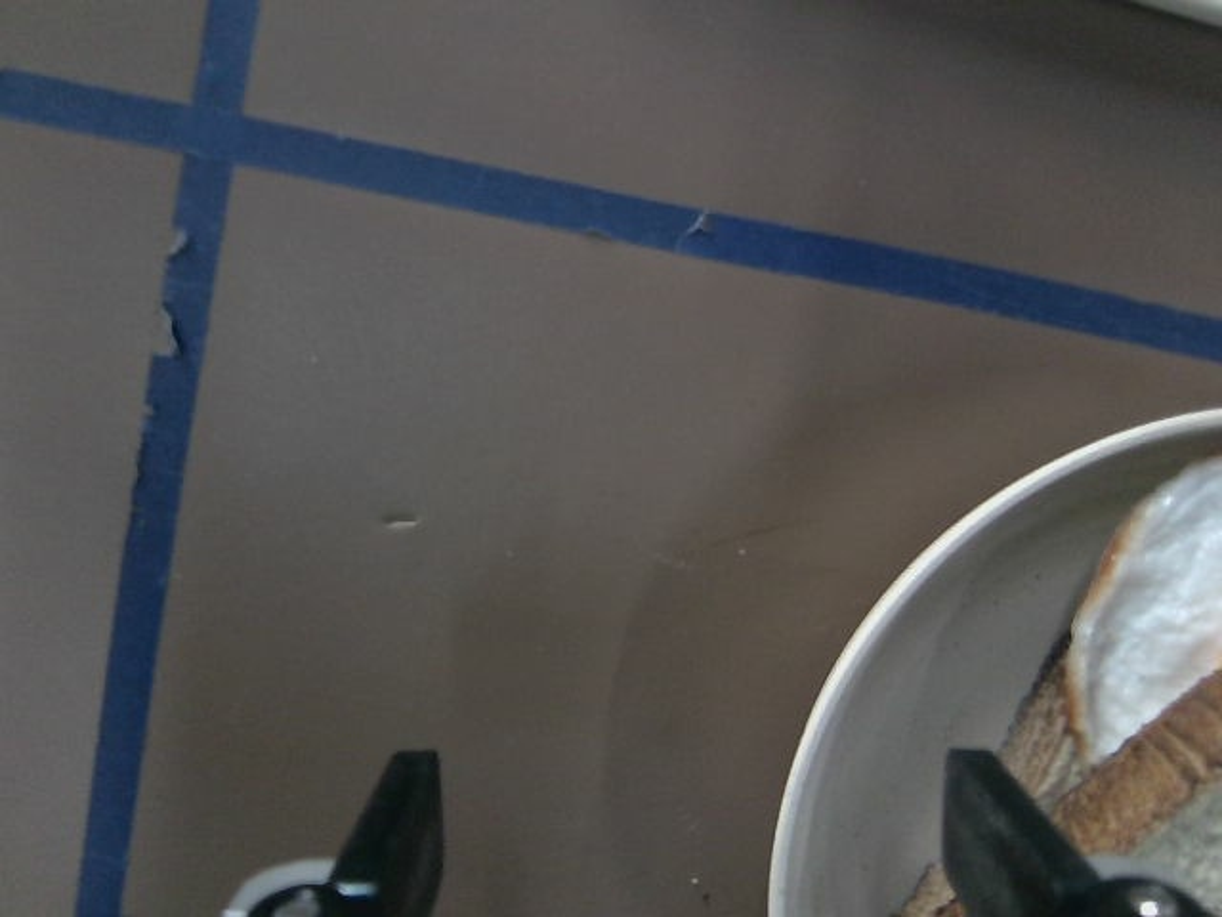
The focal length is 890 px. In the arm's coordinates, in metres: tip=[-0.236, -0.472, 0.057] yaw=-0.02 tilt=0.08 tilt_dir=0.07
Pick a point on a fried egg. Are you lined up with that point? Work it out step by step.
Fried egg: pixel (1148, 621)
Spot straight below the gripper: (657, 696)
Offset right in the picture: about 0.099 m
Offset up in the picture: about 0.020 m
Picture right, in the arm's axes = (cos(yaw), sin(yaw)) = (cos(-0.02), sin(-0.02)) = (1.000, -0.020)
Picture up, in the arm's axes = (-sin(yaw), cos(yaw)) = (0.020, 1.000)
Move = offset right * picture right + offset up * picture up = 0.099 * (1.000, -0.020) + 0.020 * (0.020, 1.000) = (0.099, 0.018) m
New position = tip + move = (-0.236, -0.472) + (0.099, 0.018) = (-0.137, -0.454) m
Length of the move = sqrt(0.099^2 + 0.018^2) = 0.101 m
Lined up (within 0.02 m)? 0.101 >= 0.02, so no
